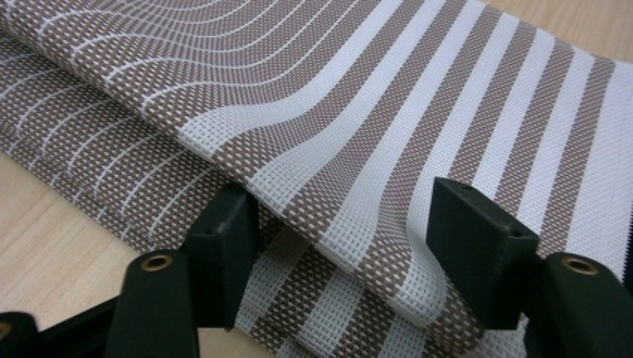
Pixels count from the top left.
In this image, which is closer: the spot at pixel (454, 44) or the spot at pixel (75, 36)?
The spot at pixel (75, 36)
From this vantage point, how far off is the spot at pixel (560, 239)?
Roughly 11 centimetres
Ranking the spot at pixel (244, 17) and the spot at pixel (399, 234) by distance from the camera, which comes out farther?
The spot at pixel (244, 17)
